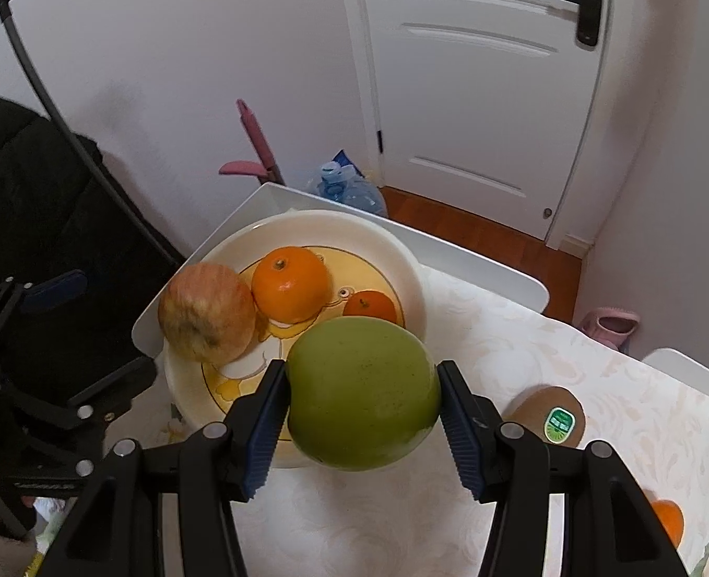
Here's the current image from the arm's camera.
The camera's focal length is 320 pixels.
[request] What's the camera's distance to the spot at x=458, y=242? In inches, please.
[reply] 46.8 in
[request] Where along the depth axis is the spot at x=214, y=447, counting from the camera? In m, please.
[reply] 0.065 m
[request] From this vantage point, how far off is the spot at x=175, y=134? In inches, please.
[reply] 22.1 in
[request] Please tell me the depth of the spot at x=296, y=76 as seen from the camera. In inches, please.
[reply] 30.1 in
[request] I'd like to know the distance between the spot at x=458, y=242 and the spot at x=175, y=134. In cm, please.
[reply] 102.4 cm
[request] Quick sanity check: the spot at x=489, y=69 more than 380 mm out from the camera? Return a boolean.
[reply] true
